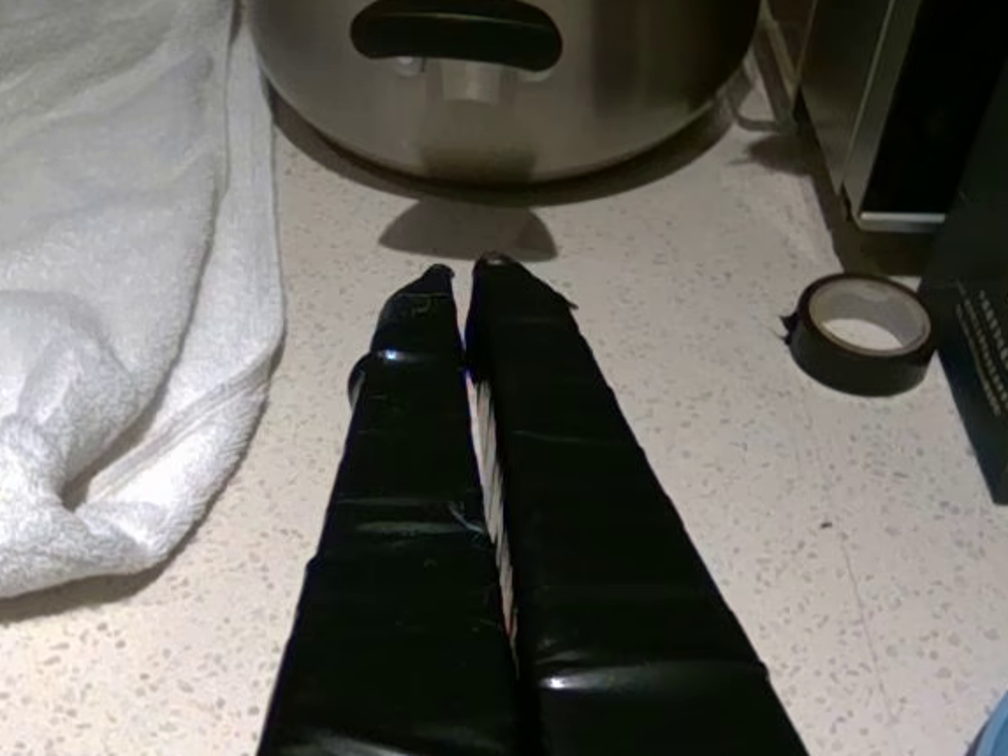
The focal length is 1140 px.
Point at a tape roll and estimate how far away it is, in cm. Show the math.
Location: (862, 340)
Edges: (787, 334), (933, 334)
Size in the image = 933 - 787 = 146 px
Real size ≈ 5.5 cm
Distance = focal length × real size / size in the image = 1140 × 5.5 / 146 = 42.9 cm
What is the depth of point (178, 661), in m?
0.356
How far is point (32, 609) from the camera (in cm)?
37.0
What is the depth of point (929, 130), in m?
0.415
